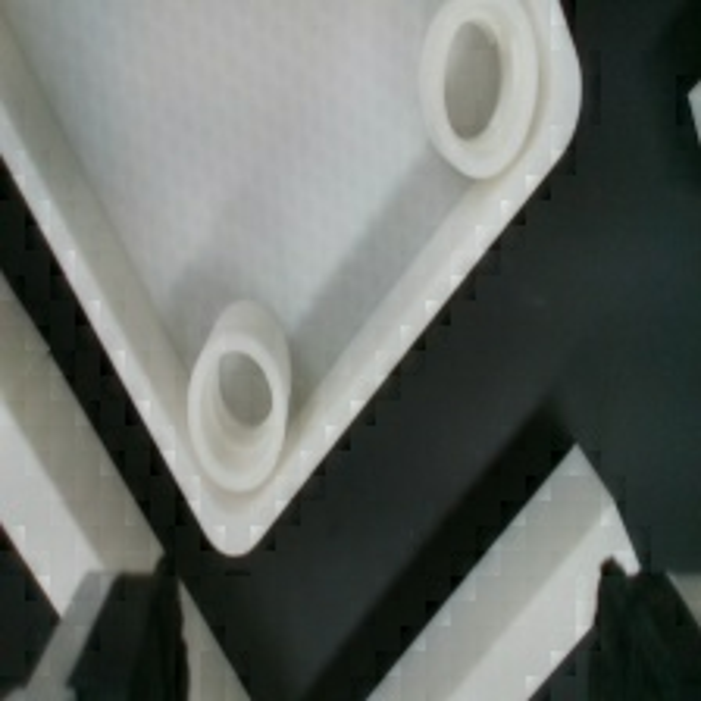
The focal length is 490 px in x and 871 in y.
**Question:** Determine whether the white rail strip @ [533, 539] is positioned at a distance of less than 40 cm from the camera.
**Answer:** Yes

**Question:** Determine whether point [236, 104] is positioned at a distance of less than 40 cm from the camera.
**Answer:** Yes

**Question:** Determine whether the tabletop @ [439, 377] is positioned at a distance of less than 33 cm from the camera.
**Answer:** Yes

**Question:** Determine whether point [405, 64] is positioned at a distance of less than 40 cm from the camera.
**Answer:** Yes

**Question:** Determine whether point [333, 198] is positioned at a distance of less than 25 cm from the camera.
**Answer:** Yes

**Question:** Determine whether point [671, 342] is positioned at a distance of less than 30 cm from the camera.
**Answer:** Yes

